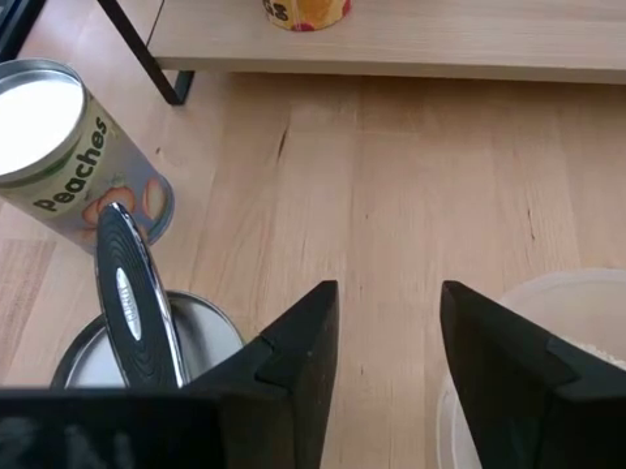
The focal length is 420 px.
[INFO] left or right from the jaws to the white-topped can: left
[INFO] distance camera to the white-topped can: 18.5 centimeters
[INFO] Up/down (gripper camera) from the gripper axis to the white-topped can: up
